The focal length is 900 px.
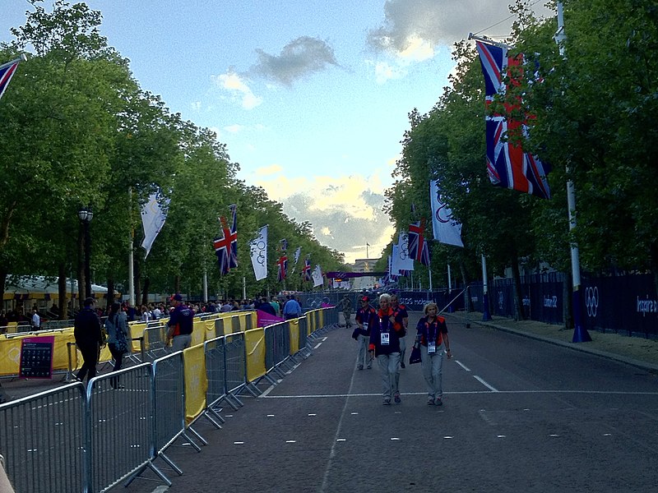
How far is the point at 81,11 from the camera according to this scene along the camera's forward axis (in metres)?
40.7

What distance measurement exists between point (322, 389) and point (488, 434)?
22.1ft

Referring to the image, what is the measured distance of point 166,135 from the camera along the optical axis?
46.4m

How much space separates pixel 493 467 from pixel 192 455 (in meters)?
3.71

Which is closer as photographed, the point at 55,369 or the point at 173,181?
the point at 55,369

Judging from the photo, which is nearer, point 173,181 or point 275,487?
point 275,487

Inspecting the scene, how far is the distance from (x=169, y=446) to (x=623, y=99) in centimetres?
1423

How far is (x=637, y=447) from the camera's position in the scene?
10523mm

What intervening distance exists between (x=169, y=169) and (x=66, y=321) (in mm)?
10444

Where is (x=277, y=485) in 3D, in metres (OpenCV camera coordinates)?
(-0.52, 2.41, 9.06)

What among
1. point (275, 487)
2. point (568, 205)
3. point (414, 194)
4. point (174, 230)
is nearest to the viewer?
point (275, 487)

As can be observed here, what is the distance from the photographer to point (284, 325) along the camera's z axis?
23188 millimetres

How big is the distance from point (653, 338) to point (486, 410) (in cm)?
1767

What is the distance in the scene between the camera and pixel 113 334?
19.8 m

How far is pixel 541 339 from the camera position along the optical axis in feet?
112

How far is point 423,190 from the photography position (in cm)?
6228

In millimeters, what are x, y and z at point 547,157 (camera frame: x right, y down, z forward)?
(5836, -2385, 24047)

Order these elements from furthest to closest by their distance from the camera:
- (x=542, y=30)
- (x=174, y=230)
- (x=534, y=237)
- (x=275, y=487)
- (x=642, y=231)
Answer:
1. (x=174, y=230)
2. (x=534, y=237)
3. (x=542, y=30)
4. (x=642, y=231)
5. (x=275, y=487)

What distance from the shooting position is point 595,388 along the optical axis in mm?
17203

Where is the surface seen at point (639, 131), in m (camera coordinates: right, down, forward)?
(6.73, -2.50, 19.50)

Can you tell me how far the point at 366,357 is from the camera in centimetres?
2320

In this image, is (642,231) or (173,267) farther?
(173,267)

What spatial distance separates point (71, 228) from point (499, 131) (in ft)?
85.2
